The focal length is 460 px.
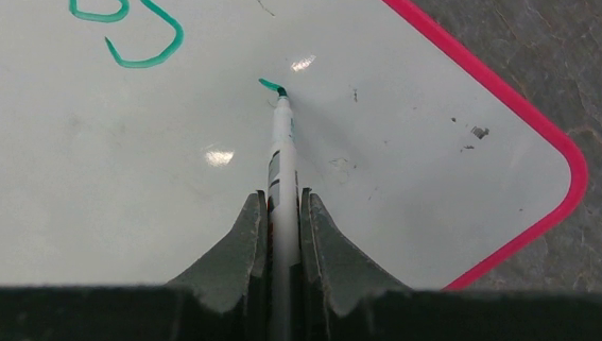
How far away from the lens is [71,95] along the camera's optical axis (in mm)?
201

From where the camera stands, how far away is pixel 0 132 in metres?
0.22

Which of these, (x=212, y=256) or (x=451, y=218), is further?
(x=451, y=218)

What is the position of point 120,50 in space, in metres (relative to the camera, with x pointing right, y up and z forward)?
(-0.075, 0.050, 0.186)

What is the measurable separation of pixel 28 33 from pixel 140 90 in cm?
5.3

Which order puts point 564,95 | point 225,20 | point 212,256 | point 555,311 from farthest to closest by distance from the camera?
point 564,95, point 225,20, point 212,256, point 555,311

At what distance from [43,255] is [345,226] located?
175 mm

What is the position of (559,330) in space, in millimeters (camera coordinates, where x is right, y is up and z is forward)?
(18, -11, 32)

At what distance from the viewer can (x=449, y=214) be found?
0.20 m

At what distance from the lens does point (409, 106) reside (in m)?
0.18

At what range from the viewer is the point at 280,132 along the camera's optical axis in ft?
0.53

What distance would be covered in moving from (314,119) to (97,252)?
0.15m

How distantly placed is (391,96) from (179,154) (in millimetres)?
97

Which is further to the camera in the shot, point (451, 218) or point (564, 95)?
point (564, 95)

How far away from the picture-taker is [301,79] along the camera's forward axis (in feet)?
0.59

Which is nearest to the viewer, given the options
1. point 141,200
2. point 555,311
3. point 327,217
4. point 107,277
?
point 555,311

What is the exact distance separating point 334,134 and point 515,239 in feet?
0.30

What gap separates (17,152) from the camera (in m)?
0.22

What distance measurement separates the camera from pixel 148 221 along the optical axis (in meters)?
0.23

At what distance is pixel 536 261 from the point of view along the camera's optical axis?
1.398ft

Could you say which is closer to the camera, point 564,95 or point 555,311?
point 555,311

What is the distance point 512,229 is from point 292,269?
139 mm

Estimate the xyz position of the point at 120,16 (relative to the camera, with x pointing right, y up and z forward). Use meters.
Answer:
(-0.072, 0.061, 0.178)
